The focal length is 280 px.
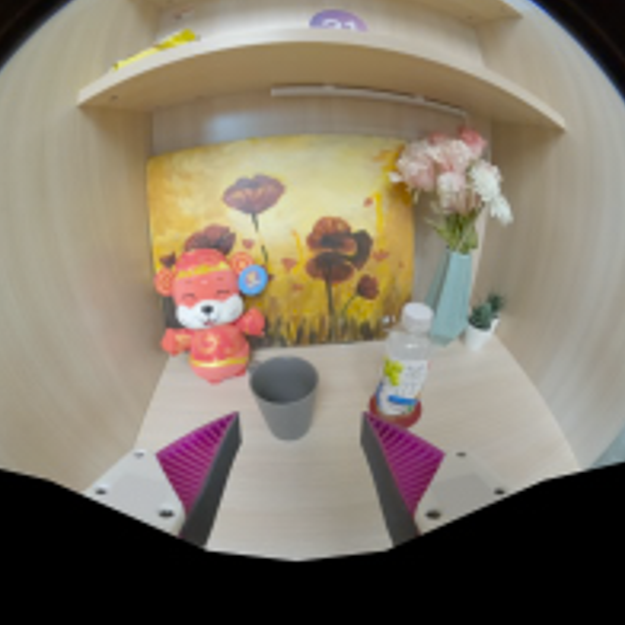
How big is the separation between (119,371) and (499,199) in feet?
2.099

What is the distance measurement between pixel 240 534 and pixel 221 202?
1.682 feet

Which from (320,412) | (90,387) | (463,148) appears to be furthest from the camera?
(320,412)

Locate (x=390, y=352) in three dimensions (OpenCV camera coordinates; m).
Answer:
(0.101, 0.051, 0.349)

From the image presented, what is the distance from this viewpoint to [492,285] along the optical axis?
22.65 inches

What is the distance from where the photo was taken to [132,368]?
1.259ft

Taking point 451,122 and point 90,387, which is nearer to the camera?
point 90,387

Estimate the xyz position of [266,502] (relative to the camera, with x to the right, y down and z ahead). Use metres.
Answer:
(-0.055, 0.243, 0.292)

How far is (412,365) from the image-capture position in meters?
0.333

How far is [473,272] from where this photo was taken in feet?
2.100

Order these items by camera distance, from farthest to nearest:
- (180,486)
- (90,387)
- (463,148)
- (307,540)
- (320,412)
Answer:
(320,412)
(463,148)
(90,387)
(307,540)
(180,486)

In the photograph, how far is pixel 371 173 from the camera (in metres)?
0.453

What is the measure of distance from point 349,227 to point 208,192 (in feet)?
0.854

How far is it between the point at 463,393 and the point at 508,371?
5.67 inches

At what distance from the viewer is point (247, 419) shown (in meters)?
0.411

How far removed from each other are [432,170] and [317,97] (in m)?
0.263

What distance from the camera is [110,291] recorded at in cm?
33.3

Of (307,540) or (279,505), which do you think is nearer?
(307,540)

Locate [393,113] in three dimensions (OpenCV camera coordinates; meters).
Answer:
(0.168, -0.393, 0.430)

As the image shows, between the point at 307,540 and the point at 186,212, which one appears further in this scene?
the point at 186,212

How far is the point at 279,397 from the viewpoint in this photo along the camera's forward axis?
1.340ft

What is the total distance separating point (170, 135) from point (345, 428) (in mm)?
620

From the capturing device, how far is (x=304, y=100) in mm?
411
